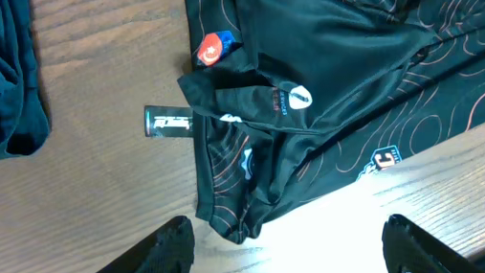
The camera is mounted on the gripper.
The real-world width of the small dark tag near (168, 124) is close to 0.029 metres.
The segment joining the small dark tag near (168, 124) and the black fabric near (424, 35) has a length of 0.263 metres.
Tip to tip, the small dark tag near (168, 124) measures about 0.045 metres.
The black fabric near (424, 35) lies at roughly 0.297 metres from the camera.
